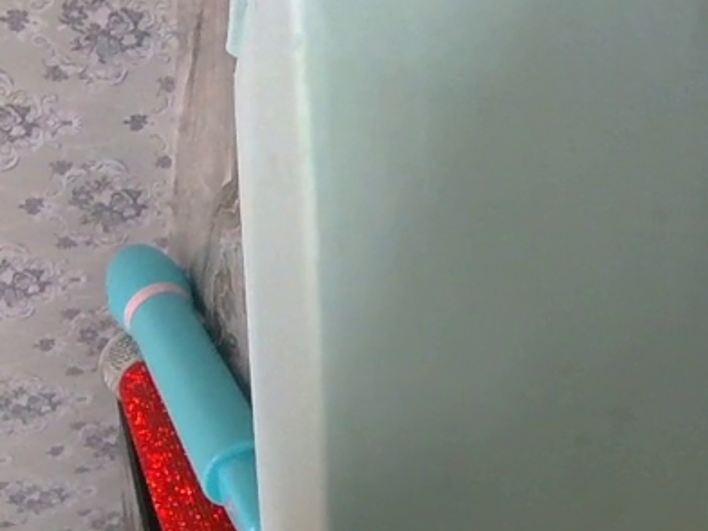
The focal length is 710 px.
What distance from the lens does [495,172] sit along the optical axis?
0.060 meters

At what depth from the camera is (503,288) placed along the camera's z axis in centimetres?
6.0

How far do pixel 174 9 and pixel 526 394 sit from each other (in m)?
0.417

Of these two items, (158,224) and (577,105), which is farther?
(158,224)

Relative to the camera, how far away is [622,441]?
0.062 m

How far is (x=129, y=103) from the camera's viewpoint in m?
0.448

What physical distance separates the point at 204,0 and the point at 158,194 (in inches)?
7.20

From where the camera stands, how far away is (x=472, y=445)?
0.060m

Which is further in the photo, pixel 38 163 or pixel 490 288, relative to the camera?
pixel 38 163

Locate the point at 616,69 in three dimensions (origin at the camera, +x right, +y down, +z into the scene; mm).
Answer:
(22, -16, 60)

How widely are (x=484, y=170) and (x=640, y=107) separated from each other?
1.4 centimetres

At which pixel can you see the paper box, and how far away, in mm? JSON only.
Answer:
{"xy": [503, 335], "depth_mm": 60}

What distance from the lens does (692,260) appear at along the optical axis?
61 millimetres

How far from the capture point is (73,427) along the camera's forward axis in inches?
22.39

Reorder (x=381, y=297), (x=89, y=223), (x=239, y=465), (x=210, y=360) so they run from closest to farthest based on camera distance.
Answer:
(x=381, y=297), (x=239, y=465), (x=210, y=360), (x=89, y=223)

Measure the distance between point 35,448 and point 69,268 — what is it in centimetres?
17.5

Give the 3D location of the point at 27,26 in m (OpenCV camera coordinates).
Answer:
(-0.181, -0.132, 0.404)

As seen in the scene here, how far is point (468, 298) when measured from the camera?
60mm
